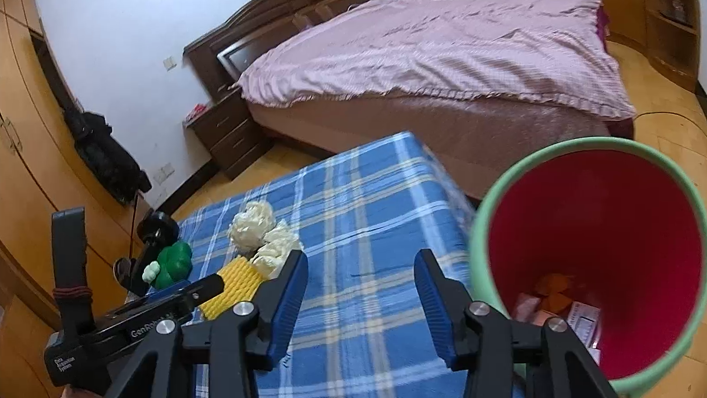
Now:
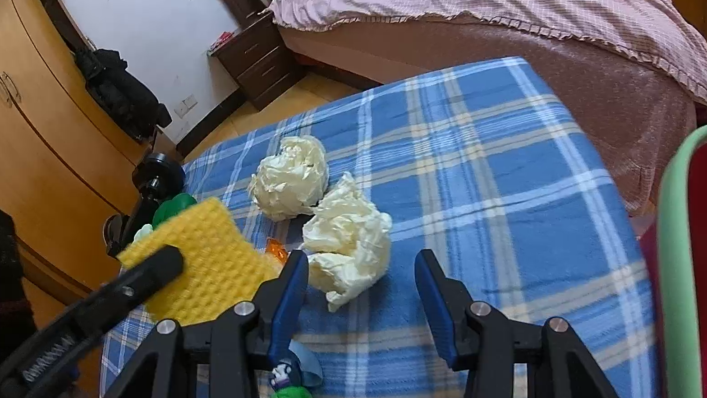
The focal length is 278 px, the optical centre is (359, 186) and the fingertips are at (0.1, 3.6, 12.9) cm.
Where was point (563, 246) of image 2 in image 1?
[402, 248]
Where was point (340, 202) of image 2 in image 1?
[277, 233]
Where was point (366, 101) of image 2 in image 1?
[301, 176]
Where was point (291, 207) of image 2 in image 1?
[253, 241]
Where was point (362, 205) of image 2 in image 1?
[290, 235]
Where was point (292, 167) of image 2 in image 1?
[252, 218]
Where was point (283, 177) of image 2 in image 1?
[247, 223]
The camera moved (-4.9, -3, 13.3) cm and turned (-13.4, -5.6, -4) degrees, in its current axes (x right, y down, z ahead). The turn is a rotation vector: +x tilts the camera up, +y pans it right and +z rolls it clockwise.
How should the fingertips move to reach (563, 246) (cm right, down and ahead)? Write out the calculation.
Same point in image 1: (402, 248)
Lens distortion: too large to triangulate
Depth ~ 11.8 cm
Right of the camera ~ 11.1 cm
Down from the camera ~ 3.3 cm
From the fingertips = (right, down, depth) - fingertips = (11.1, 3.3, 11.8) - (0.1, 3.6, 12.9) = (11.0, -0.3, -1.1) cm
Would the fingertips close on that exact spot? no
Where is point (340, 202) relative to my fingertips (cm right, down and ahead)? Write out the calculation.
Same point in image 1: (277, 233)
Lens distortion: too large to triangulate
Depth ~ 14.8 cm
Right of the camera = (x - centre x) * depth / focal length = (340 - 359) * 14.8 / 278 = -1.0 cm
Down from the camera = (y - centre y) * depth / focal length = (202 - 186) * 14.8 / 278 = 0.9 cm
From the fingertips = (right, down, depth) - fingertips = (-1.0, 0.9, 14.8) - (0.1, 3.6, 12.9) = (-1.1, -2.7, 1.9) cm
Would the fingertips close on that exact spot? no
